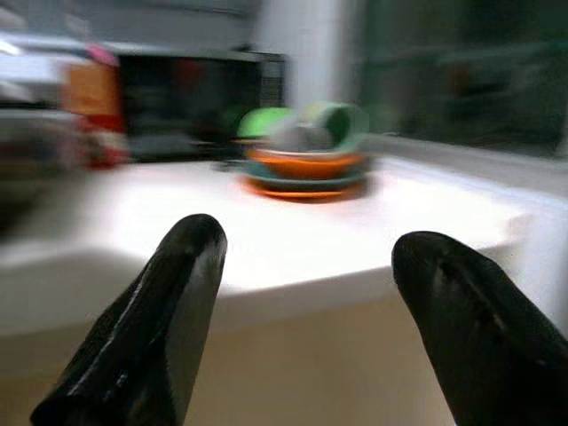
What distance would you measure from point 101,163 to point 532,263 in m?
0.83

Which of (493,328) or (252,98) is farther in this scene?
(252,98)

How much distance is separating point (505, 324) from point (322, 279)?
258mm

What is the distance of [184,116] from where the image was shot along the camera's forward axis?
2.841 ft

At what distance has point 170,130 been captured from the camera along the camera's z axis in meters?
0.87

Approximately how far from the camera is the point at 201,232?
0.09m

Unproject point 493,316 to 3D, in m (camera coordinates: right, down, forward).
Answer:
(0.037, 0.019, 0.064)

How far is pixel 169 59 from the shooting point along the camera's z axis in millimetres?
825

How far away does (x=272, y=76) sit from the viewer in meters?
0.87

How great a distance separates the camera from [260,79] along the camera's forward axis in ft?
2.86

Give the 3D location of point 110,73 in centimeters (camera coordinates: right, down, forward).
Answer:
(-39.9, -31.3, 82.1)

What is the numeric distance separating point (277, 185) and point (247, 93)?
39.9 centimetres

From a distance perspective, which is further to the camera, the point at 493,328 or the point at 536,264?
the point at 536,264

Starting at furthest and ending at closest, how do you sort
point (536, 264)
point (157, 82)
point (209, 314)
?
point (157, 82) → point (536, 264) → point (209, 314)

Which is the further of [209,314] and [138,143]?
[138,143]

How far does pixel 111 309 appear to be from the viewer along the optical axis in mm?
64

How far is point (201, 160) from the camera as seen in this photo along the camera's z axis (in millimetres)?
871

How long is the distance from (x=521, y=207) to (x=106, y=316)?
0.52 m

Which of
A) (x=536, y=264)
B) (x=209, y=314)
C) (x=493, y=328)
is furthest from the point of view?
(x=536, y=264)

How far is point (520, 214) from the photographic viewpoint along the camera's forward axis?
44.8 centimetres

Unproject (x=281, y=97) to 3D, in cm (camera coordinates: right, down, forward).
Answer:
(-0.5, -28.2, 90.1)

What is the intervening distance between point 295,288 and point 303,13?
870mm
